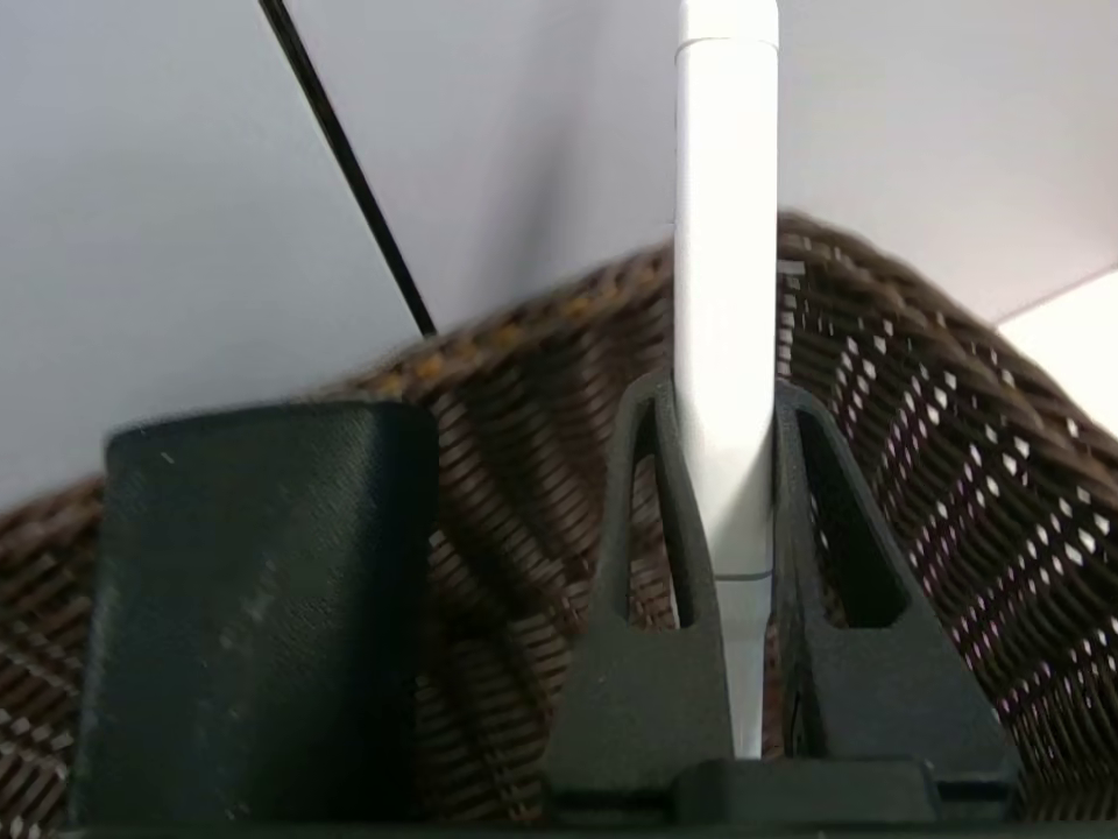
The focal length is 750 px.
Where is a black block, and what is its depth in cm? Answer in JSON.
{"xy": [255, 605], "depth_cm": 14.4}
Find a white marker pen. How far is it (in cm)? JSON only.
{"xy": [724, 290], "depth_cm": 14.5}
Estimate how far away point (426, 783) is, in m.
0.21
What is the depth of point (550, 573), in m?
0.25
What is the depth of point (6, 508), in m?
0.17
